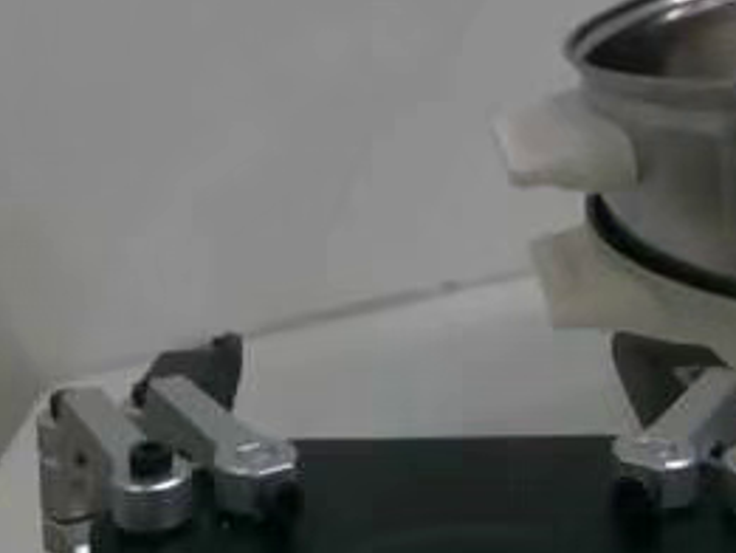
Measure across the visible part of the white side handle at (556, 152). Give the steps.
True size ≈ 4.3 cm
Edge pixels: (509, 168), (621, 131)
Apparent size = √((621 − 509)² + (168 − 131)²) = 118 px
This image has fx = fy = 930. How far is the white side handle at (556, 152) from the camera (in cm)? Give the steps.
Distance from the camera = focal length × true size / apparent size = 930 × 4.3 / 118 = 33.9 cm
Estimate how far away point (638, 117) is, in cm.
32.3
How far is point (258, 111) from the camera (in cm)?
69.1
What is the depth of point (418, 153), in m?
0.701
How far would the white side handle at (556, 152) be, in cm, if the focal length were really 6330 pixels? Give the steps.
Distance from the camera = focal length × true size / apparent size = 6330 × 4.3 / 118 = 230.7 cm
